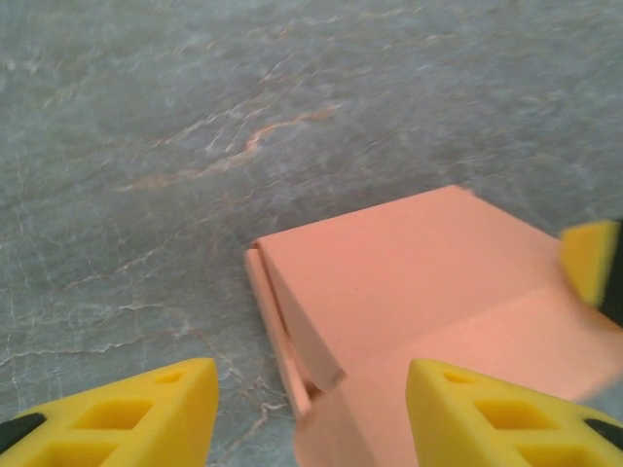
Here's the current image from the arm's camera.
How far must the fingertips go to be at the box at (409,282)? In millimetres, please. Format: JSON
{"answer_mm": 93}
